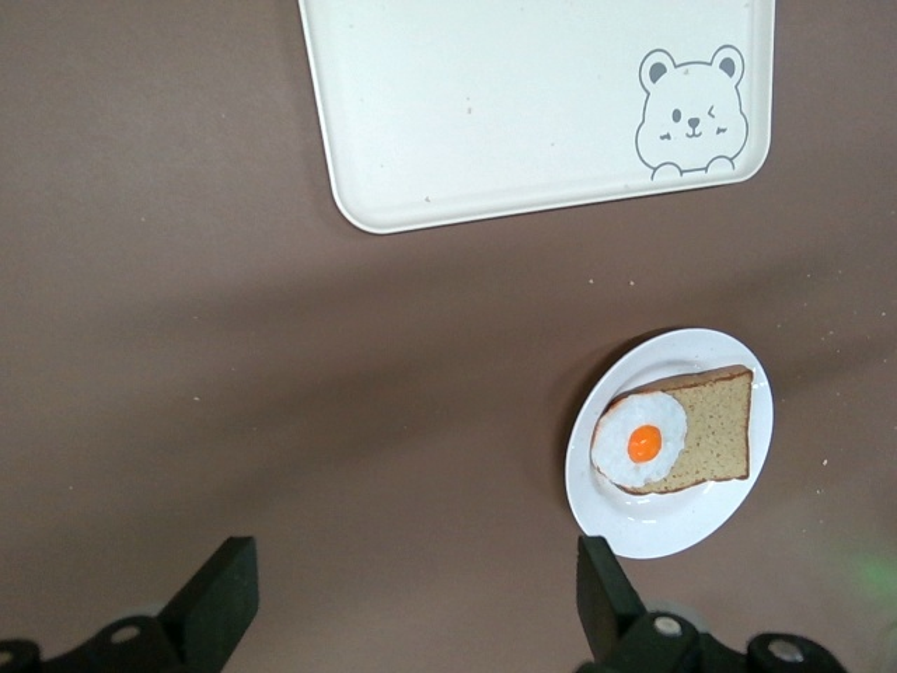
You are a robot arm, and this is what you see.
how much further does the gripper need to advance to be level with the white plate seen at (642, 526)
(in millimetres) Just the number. 339
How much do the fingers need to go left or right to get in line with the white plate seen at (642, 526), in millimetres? right: 190
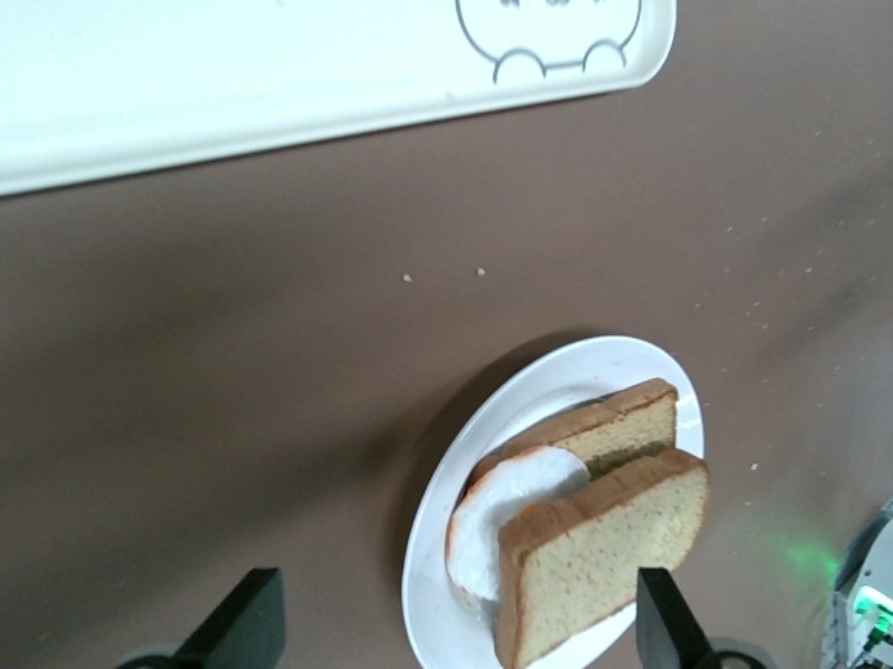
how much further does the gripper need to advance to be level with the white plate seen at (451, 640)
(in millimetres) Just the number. 146
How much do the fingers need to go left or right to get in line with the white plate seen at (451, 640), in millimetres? left: 16
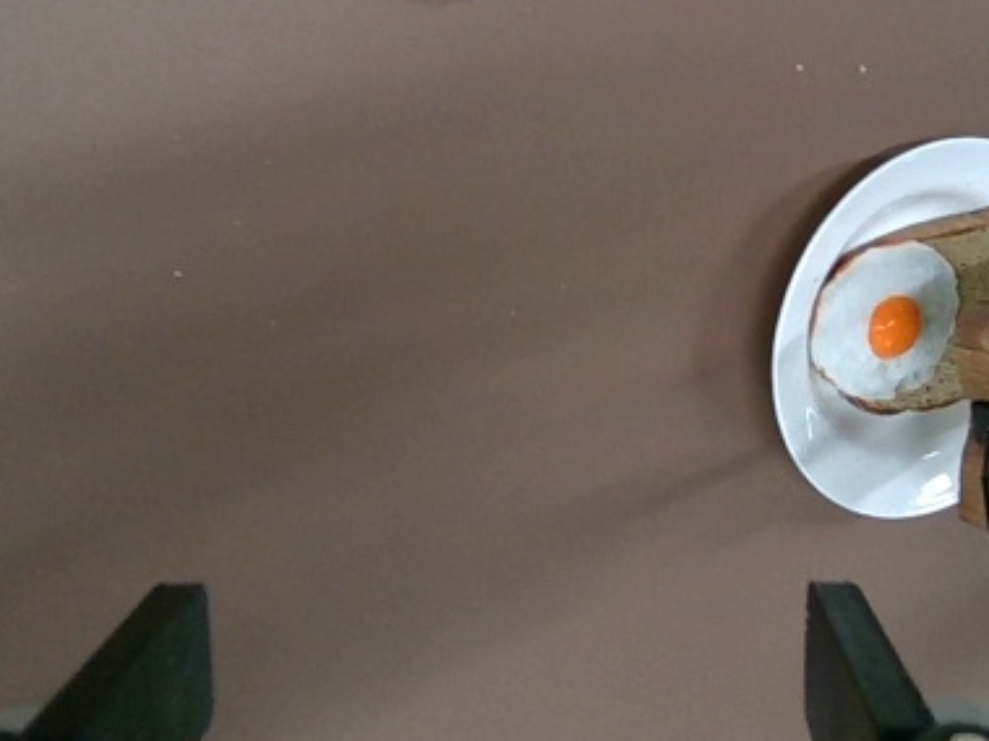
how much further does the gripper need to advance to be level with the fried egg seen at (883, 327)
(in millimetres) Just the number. 389
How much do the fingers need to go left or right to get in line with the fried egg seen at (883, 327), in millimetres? right: 178
